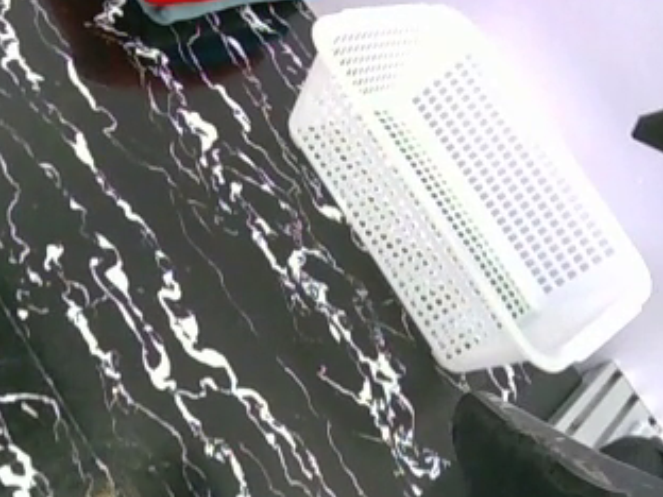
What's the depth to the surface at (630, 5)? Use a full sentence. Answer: The distance from the camera to the surface at (630, 5) is 32.4 inches.
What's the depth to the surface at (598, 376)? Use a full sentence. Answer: The distance from the camera to the surface at (598, 376) is 35.5 inches.
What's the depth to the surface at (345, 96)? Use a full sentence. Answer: The distance from the camera to the surface at (345, 96) is 27.4 inches.
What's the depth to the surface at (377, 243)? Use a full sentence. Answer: The distance from the camera to the surface at (377, 243) is 29.4 inches.
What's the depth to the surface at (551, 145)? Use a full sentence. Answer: The distance from the camera to the surface at (551, 145) is 33.8 inches.
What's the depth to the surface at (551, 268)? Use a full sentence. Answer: The distance from the camera to the surface at (551, 268) is 34.4 inches.
